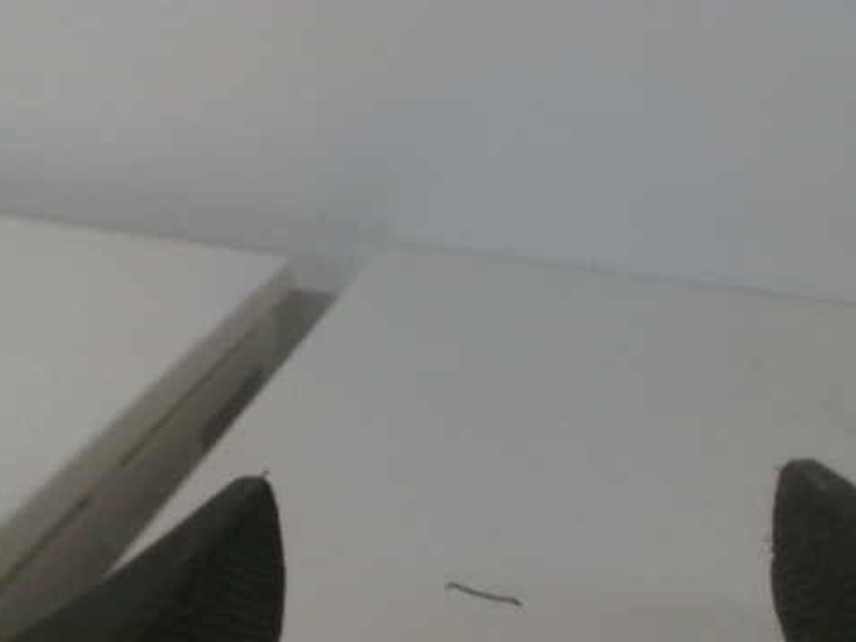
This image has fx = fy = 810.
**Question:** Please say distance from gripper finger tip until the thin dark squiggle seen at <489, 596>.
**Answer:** 0.240m

